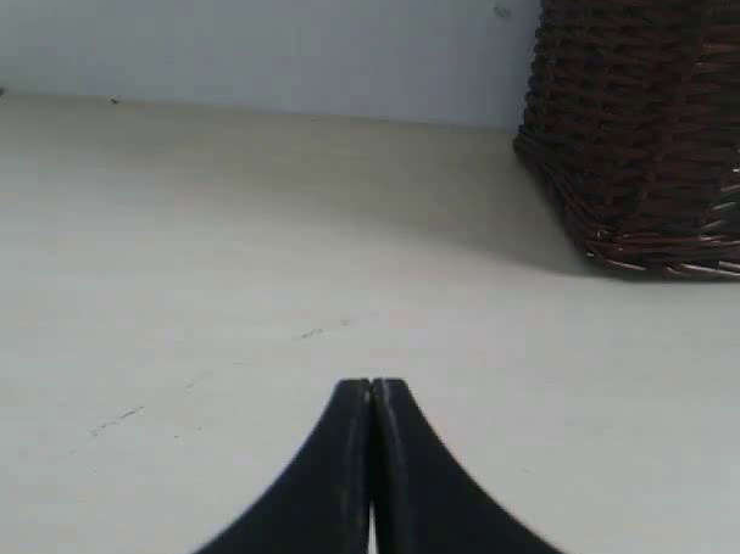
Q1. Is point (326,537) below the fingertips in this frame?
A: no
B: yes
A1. B

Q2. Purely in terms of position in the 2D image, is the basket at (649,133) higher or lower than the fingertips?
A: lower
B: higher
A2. B

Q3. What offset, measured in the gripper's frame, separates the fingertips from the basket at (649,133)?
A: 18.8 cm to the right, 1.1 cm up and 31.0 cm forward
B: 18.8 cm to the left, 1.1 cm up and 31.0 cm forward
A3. A

